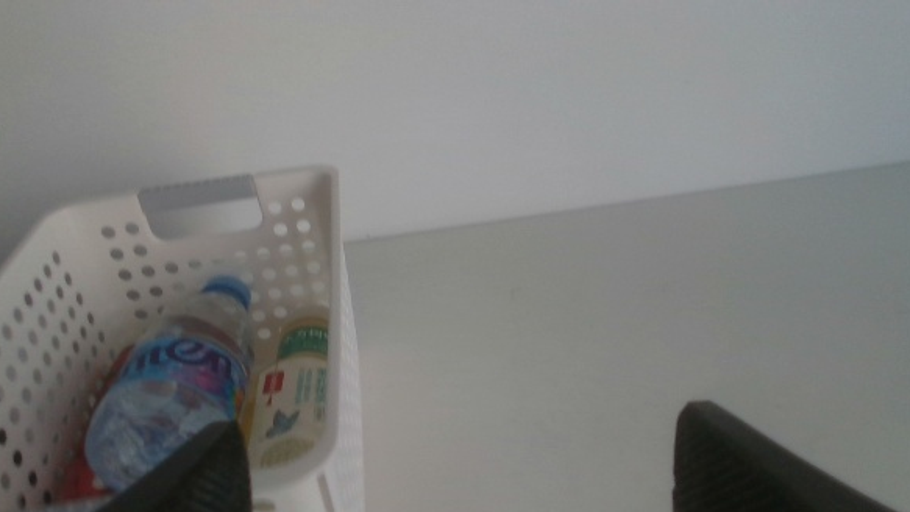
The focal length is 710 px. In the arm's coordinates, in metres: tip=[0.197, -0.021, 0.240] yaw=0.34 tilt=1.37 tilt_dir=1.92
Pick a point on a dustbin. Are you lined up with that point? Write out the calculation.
Dustbin: pixel (312, 248)
Going straight down, the gripper lands: below the picture
Error right in the picture: about -0.104 m
Error up in the picture: about 0.336 m
Picture right, in the arm's axes = (cos(yaw), sin(yaw)) = (cos(0.34), sin(0.34)) = (0.943, 0.333)
Picture up, in the arm's axes = (-sin(yaw), cos(yaw)) = (-0.333, 0.943)
Move = error right * picture right + error up * picture up = -0.104 * (0.943, 0.333) + 0.336 * (-0.333, 0.943) = (-0.210, 0.282) m
Target = tip + move = (0.197, -0.021) + (-0.210, 0.282) = (-0.013, 0.261) m
Length of the move = sqrt((-0.210)^2 + 0.282^2) = 0.352 m
Lined up (within 0.02 m)? 0.352 >= 0.02, so no
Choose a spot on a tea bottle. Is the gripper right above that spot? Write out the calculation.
Tea bottle: pixel (292, 397)
Going straight down, the gripper lands: below the picture
Error right in the picture: about -0.099 m
Error up in the picture: about 0.207 m
Picture right, in the arm's axes = (cos(yaw), sin(yaw)) = (cos(0.34), sin(0.34)) = (0.943, 0.333)
Picture up, in the arm's axes = (-sin(yaw), cos(yaw)) = (-0.333, 0.943)
Move = error right * picture right + error up * picture up = -0.099 * (0.943, 0.333) + 0.207 * (-0.333, 0.943) = (-0.162, 0.162) m
Target = tip + move = (0.197, -0.021) + (-0.162, 0.162) = (0.035, 0.141) m
Length of the move = sqrt((-0.162)^2 + 0.162^2) = 0.229 m
Lined up (within 0.02 m)? 0.229 >= 0.02, so no
